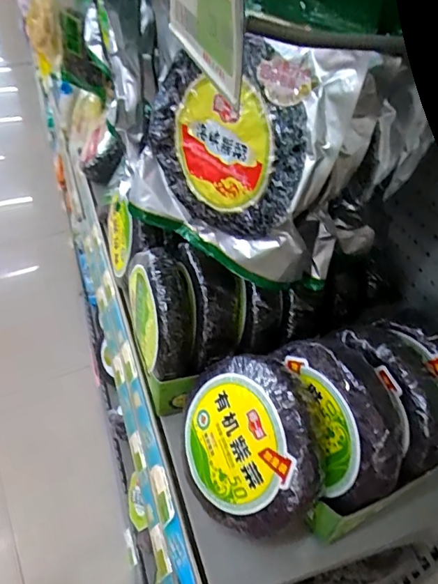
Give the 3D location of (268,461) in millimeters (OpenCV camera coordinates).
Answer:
(54, 185, 506)

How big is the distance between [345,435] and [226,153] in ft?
1.10

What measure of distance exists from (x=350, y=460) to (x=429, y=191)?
0.37m

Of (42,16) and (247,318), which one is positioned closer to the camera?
(247,318)

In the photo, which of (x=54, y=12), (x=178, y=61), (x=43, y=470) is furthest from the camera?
(x=43, y=470)

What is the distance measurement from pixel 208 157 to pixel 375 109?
18.4 centimetres

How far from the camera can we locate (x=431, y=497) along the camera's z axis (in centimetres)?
62.1

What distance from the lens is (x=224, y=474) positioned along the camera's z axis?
0.55 meters

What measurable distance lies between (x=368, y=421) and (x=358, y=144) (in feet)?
0.93

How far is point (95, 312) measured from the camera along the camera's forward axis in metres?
1.51

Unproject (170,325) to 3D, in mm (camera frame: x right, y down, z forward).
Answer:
(-63, 43, 598)

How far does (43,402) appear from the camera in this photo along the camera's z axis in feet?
6.70

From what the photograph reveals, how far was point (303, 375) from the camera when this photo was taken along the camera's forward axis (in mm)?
555

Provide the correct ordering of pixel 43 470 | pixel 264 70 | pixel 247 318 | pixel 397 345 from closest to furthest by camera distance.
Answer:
pixel 264 70
pixel 397 345
pixel 247 318
pixel 43 470

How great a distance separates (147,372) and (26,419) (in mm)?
1648

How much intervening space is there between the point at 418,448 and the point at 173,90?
0.49 metres

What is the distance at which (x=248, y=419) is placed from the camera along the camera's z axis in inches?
20.98

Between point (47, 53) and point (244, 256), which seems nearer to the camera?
point (244, 256)

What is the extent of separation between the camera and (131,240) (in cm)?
76.9

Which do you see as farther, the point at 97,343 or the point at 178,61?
the point at 97,343

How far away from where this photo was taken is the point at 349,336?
587 mm

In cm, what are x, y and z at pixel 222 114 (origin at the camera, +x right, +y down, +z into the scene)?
(0.4, -18.2, 47.4)

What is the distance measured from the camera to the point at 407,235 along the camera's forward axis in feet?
2.23
